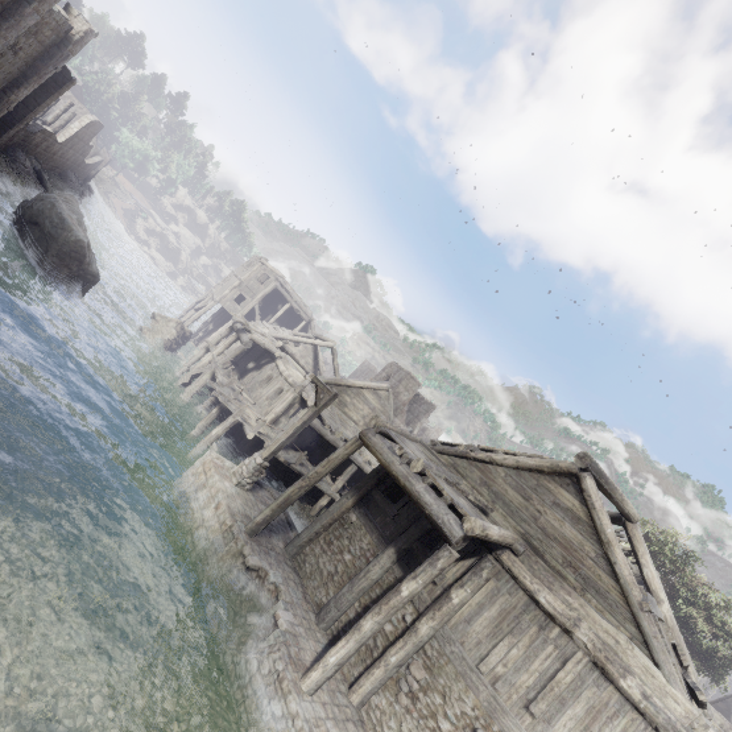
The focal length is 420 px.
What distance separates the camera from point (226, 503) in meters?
13.1

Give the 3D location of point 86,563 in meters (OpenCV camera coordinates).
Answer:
(-5.98, 4.24, 8.84)

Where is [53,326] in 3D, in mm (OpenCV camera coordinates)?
(-12853, -1593, 17313)

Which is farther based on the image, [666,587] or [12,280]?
[666,587]

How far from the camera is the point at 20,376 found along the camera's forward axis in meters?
12.5

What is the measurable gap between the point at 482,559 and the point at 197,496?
362 inches

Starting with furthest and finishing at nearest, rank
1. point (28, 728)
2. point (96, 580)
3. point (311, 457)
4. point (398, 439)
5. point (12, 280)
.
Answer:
point (311, 457) → point (12, 280) → point (398, 439) → point (96, 580) → point (28, 728)

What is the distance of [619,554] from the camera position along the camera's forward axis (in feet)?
31.6

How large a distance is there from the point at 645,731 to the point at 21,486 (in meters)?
13.7

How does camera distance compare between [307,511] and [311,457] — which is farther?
[311,457]

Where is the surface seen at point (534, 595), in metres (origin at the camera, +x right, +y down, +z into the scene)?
(4.06, 5.55, 10.03)

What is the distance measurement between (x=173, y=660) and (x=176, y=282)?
62438 mm

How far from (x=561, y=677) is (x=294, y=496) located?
26.1 ft

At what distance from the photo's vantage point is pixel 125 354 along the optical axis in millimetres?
21988

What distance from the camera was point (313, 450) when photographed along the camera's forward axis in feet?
76.9

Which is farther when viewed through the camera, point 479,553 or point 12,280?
point 12,280

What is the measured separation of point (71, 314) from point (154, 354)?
6.51m

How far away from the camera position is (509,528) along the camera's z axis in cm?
1134

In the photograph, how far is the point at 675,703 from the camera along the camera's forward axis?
7943mm

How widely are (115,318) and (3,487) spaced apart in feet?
65.0

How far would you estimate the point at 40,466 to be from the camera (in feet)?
33.1

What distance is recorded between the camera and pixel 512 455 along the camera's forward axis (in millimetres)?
12587

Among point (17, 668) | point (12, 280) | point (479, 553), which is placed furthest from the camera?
point (12, 280)
